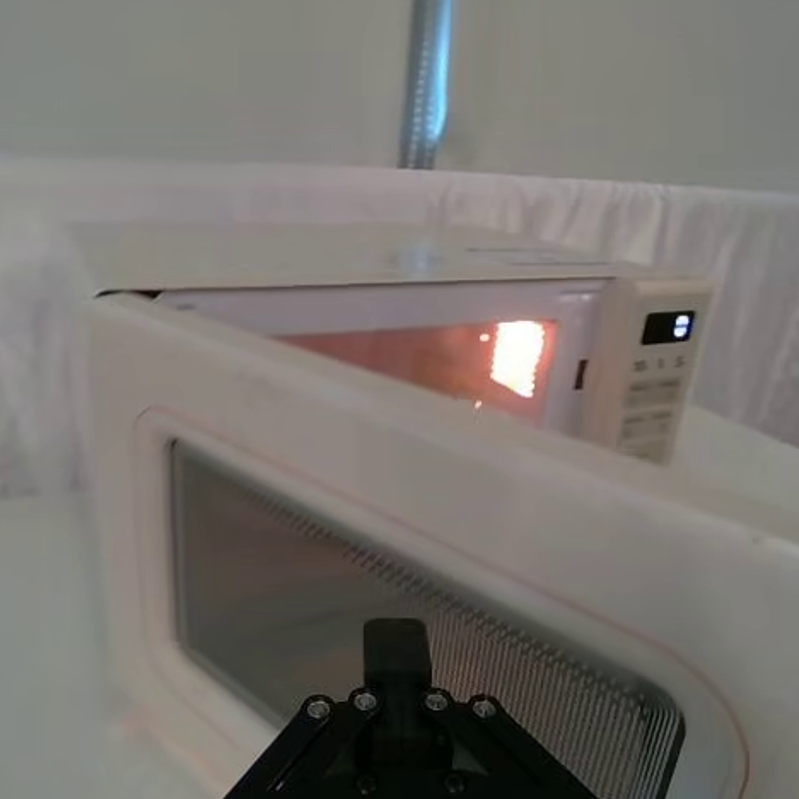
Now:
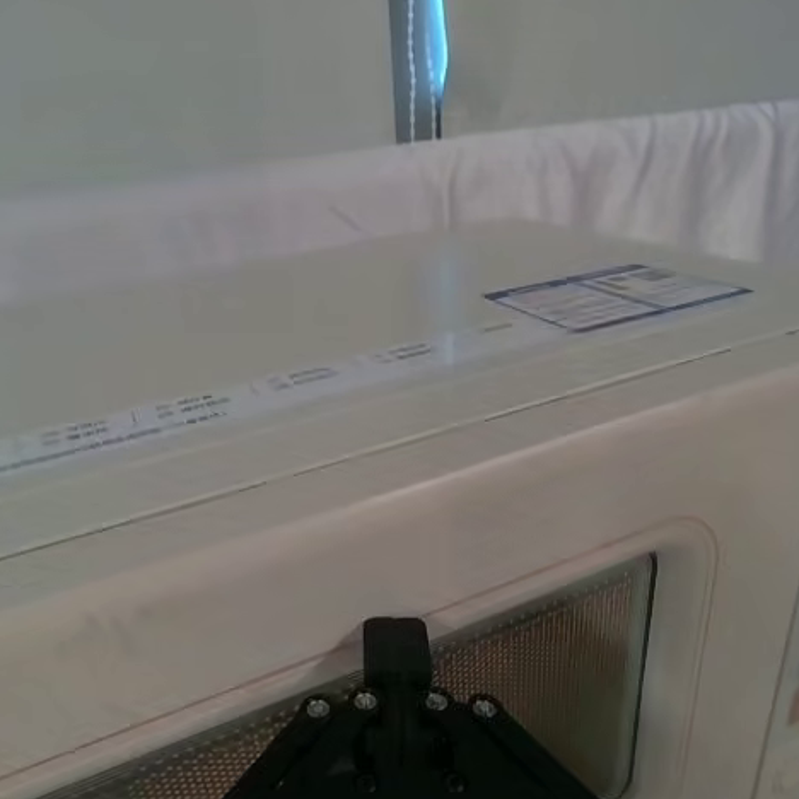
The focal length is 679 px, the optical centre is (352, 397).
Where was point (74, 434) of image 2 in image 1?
[274, 262]
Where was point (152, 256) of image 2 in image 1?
[241, 213]
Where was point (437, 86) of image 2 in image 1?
[434, 137]
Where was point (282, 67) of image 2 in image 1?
[323, 102]
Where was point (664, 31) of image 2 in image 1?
[603, 124]
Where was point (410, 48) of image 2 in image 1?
[418, 105]
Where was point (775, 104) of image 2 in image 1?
[667, 187]
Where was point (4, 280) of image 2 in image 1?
[144, 211]
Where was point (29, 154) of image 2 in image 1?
[130, 134]
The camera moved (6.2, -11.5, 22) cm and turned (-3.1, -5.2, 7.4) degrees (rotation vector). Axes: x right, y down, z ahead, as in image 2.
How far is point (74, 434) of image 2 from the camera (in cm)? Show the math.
Match in image 1: (274, 262)
Lens distortion: small
Without the rotation = (274, 262) rotated by (3.1, 5.2, -7.4) degrees = (316, 232)
Parallax in x = 316 - 74 = 242 px
Pixels from centre = 316 - 352 = -36 px
Depth = (focal length * move right - pixels from centre * move ahead) / parallax = (679 * 6.2 - (-36) * 22) / 242 = (4209.8 - (-792)) / 242 = 5001.8 / 242 = 20.7 cm
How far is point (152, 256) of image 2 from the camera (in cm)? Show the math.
Match in image 1: (241, 213)
Lens distortion: small
Without the rotation = (241, 213) rotated by (3.1, 5.2, -7.4) degrees = (277, 188)
Parallax in x = 277 - 152 = 125 px
Pixels from centre = 277 - 352 = -75 px
Depth = (focal length * move right - pixels from centre * move ahead) / parallax = (679 * 6.2 - (-75) * 22) / 125 = (4209.8 - (-1650)) / 125 = 5859.8 / 125 = 46.9 cm
